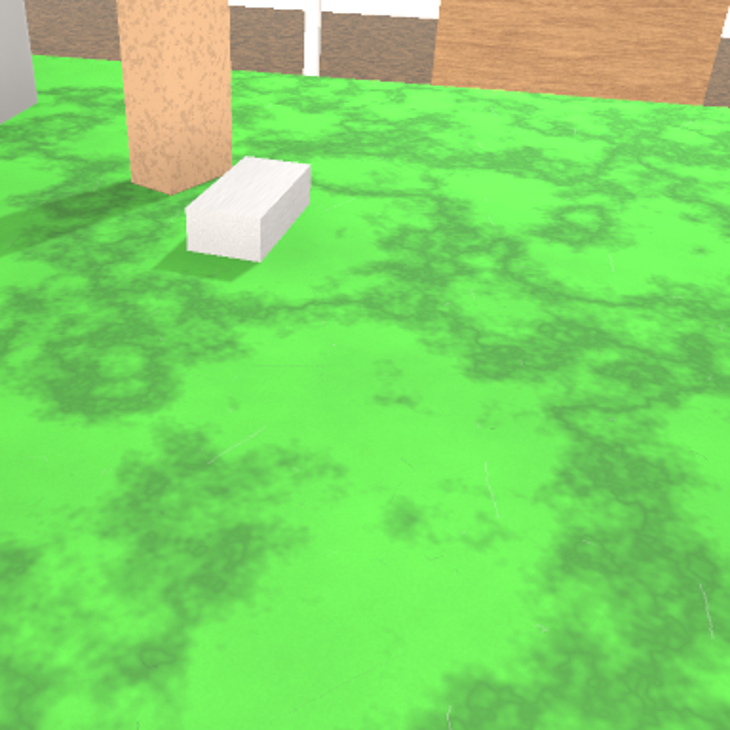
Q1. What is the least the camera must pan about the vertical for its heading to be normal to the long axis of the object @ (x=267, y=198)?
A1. approximately 76°

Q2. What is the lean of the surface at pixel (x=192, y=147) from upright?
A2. approximately 0°

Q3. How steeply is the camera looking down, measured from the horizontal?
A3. approximately 32°

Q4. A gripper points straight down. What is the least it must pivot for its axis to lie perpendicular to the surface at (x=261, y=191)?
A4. approximately 0°

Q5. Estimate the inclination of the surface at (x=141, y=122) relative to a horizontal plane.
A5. approximately 90°

